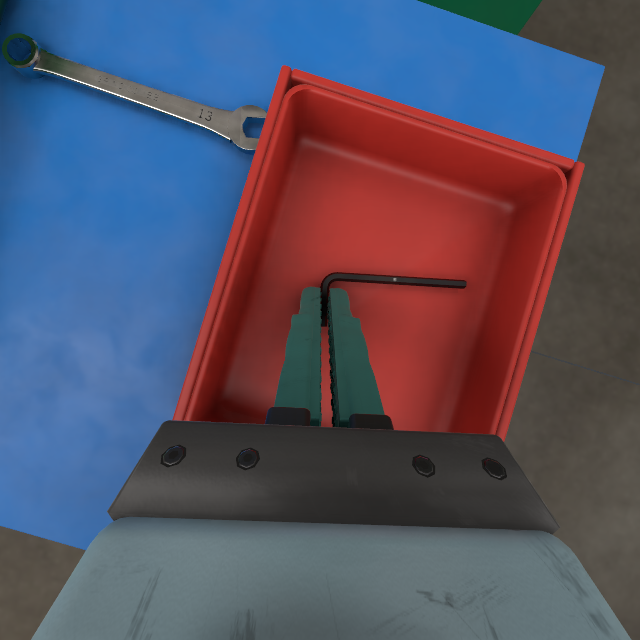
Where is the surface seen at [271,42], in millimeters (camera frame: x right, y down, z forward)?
(-33, -188, 176)

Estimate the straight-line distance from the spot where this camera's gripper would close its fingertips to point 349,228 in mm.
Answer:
51

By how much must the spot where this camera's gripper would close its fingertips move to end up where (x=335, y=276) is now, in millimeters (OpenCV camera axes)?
(7, -15, 0)

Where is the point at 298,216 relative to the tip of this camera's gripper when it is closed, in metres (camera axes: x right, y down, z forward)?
(-0.017, -0.055, 0.004)

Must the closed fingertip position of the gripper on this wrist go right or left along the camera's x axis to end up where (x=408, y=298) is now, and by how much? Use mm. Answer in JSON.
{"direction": "right", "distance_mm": 56}

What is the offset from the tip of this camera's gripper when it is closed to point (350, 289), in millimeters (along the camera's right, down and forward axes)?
(18, -7, 5)

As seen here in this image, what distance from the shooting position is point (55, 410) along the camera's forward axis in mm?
171

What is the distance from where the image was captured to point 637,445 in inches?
38.58

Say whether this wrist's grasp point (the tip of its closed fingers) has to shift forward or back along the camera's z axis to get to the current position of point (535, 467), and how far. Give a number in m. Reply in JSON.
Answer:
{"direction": "forward", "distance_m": 0.801}

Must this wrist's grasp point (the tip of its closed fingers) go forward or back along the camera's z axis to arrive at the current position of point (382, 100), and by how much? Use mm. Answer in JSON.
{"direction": "back", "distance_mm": 30}

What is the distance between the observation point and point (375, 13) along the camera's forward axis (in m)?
0.18

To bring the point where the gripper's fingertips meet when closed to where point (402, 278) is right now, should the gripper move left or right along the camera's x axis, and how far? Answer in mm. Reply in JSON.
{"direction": "right", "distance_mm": 51}

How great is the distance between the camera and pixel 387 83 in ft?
0.58

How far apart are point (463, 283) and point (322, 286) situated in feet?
0.30

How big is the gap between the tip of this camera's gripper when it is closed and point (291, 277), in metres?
0.03

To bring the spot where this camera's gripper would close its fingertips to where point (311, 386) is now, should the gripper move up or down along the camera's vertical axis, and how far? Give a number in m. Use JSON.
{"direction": "down", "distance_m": 0.036}

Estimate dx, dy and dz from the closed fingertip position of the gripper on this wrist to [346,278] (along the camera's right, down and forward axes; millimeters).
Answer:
(14, -14, 0)

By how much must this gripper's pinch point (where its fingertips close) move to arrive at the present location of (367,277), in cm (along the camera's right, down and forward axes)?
(2.8, -1.4, 0.0)
